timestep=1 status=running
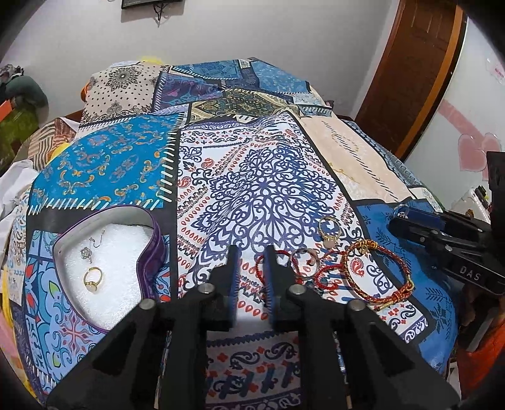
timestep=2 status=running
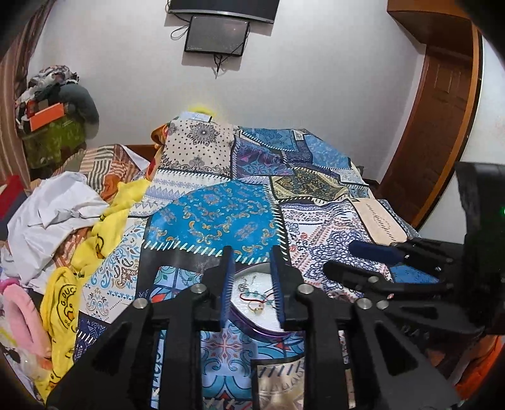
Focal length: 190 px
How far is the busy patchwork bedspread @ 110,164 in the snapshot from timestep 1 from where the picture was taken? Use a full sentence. From the lens, the busy patchwork bedspread @ 110,164 in the snapshot from timestep 1 is about 190 mm away.
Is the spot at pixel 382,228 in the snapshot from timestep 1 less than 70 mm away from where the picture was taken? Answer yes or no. no
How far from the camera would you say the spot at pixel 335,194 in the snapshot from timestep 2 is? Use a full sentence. In camera coordinates, the spot at pixel 335,194 in the snapshot from timestep 2 has a depth of 467 mm.
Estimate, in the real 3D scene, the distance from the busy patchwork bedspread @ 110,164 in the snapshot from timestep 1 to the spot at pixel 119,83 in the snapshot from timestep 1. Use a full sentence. The distance of the busy patchwork bedspread @ 110,164 in the snapshot from timestep 1 from the spot at pixel 119,83 in the snapshot from timestep 1 is about 363 mm.
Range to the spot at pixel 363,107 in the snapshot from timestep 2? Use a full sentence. In camera coordinates, the spot at pixel 363,107 in the snapshot from timestep 2 has a depth of 1460 mm.
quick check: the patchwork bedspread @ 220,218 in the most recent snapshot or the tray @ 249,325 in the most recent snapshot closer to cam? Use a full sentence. The nearer to the camera, of the patchwork bedspread @ 220,218 in the most recent snapshot and the tray @ 249,325 in the most recent snapshot, is the tray.
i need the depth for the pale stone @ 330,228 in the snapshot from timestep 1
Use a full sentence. From where the picture was taken, the pale stone @ 330,228 in the snapshot from timestep 1 is about 142 mm away.
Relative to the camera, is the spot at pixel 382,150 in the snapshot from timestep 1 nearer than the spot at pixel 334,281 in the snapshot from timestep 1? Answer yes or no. no
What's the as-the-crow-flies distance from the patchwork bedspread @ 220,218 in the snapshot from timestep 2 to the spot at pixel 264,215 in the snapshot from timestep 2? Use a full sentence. The real-world distance between the patchwork bedspread @ 220,218 in the snapshot from timestep 2 and the spot at pixel 264,215 in the snapshot from timestep 2 is approximately 83 mm.
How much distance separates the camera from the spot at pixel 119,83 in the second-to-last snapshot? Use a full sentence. The range from the camera to the spot at pixel 119,83 in the second-to-last snapshot is 353 mm.
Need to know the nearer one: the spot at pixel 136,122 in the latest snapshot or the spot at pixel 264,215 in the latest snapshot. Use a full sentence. Of the spot at pixel 264,215 in the latest snapshot and the spot at pixel 136,122 in the latest snapshot, the one nearer the lens is the spot at pixel 264,215 in the latest snapshot.
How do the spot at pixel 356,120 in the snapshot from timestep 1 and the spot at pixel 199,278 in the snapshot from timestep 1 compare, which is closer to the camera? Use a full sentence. Checking the spot at pixel 356,120 in the snapshot from timestep 1 against the spot at pixel 199,278 in the snapshot from timestep 1, the one with less depth is the spot at pixel 199,278 in the snapshot from timestep 1.
